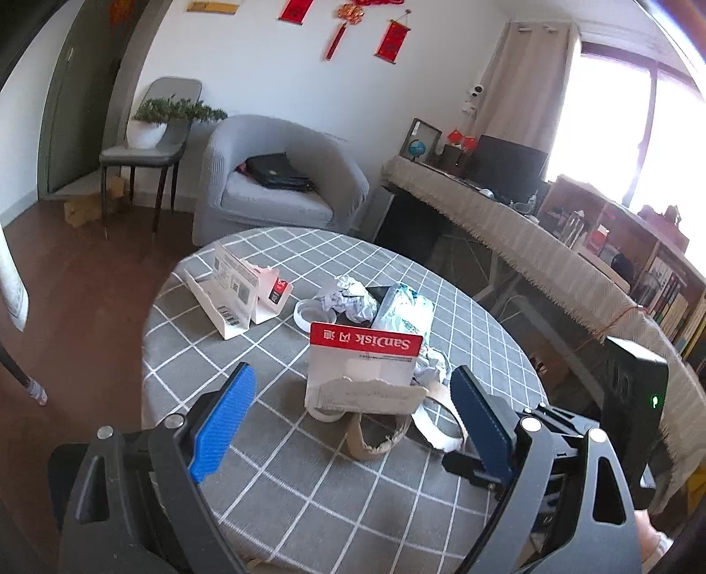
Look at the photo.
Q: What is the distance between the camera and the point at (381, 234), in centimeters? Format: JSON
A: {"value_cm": 165.0}
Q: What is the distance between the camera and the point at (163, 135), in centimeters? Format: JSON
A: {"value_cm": 94.1}
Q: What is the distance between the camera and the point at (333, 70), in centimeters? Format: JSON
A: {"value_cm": 119.2}
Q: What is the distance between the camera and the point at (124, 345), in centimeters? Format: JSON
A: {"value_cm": 60.9}
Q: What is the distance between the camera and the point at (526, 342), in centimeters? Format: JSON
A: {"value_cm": 103.6}
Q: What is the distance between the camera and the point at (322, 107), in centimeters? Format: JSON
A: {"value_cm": 132.8}
